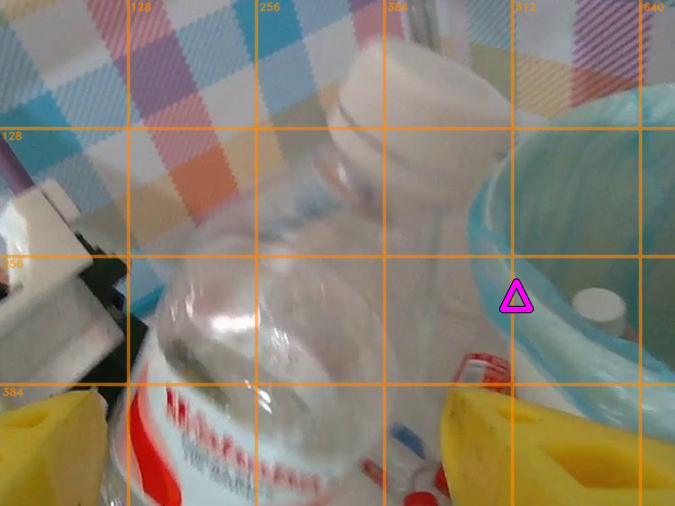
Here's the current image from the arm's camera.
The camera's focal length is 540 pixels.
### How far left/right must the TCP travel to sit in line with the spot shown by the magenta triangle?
Probably 12.9 centimeters to the right.

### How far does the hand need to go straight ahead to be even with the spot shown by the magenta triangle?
Roughly 16.2 centimeters.

